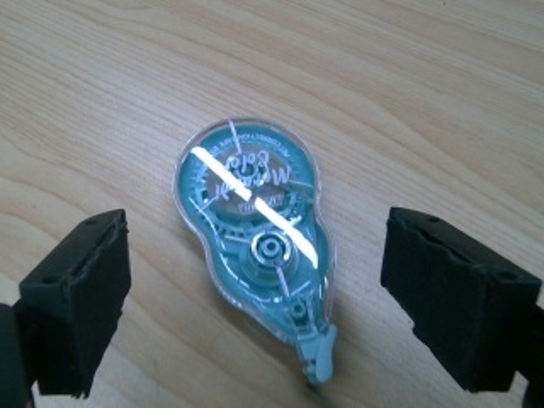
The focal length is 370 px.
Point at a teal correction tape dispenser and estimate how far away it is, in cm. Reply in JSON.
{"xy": [247, 174], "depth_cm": 12.6}
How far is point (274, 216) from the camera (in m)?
0.12
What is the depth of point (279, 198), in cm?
12.3
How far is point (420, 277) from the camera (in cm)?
8.0
